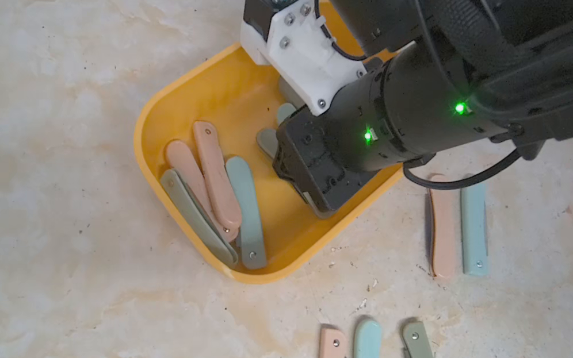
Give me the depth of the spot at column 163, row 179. I'd estimate 31.3 cm.
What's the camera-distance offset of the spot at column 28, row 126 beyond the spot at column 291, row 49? Looks like 5.0 cm.
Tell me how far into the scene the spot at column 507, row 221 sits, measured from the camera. Depth: 42.1 cm.
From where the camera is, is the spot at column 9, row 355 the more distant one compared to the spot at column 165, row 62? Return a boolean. false
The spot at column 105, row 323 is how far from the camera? 27.8 cm or so.
